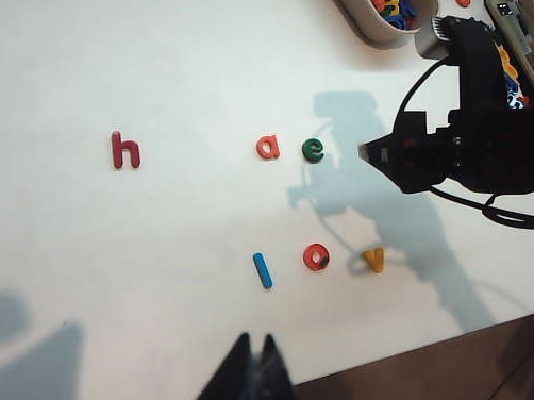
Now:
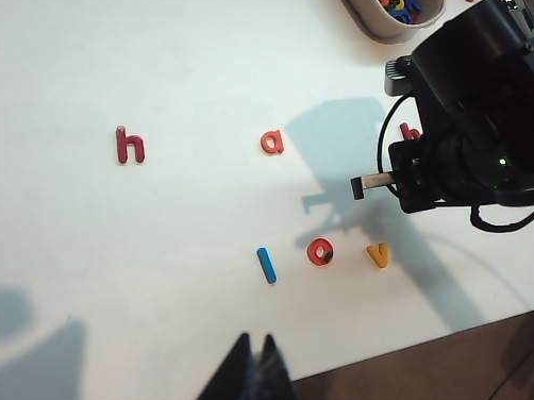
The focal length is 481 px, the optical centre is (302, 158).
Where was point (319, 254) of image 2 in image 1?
[315, 259]
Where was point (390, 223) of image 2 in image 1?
[386, 229]
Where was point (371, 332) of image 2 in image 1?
[368, 337]
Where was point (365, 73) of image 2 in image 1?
[360, 79]
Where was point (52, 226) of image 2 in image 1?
[48, 231]
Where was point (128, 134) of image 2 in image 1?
[123, 139]
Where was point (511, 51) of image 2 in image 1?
moved
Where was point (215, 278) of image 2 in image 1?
[211, 283]
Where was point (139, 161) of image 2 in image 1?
[135, 166]
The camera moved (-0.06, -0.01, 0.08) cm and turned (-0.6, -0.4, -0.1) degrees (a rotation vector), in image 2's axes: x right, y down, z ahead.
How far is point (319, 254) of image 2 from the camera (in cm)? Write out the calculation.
Match in image 1: (315, 259)
Lens distortion: small
Without the rotation = (315, 259) rotated by (0.6, 0.4, 0.1) degrees = (318, 254)
Parallax in x = 318 - 319 = -1 px, too small to triangulate
Depth by eye ≈ 44.7 cm
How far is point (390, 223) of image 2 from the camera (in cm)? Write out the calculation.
Match in image 1: (386, 229)
Lens distortion: small
Without the rotation = (386, 229) rotated by (0.6, 0.4, 0.1) degrees = (389, 224)
Parallax in x = 389 - 390 = -1 px, too small to triangulate
Depth by eye ≈ 49.5 cm
